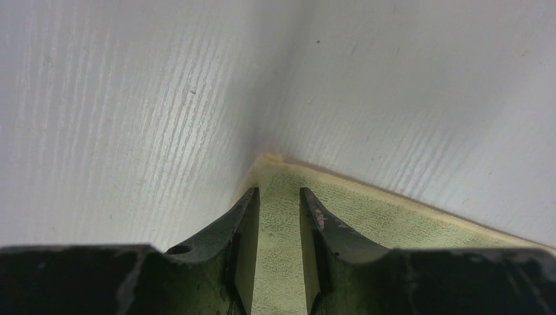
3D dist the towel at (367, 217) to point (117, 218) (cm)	14
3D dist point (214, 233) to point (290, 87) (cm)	8
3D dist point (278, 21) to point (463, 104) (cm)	10
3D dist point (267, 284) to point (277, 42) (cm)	14
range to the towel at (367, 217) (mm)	165
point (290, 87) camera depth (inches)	5
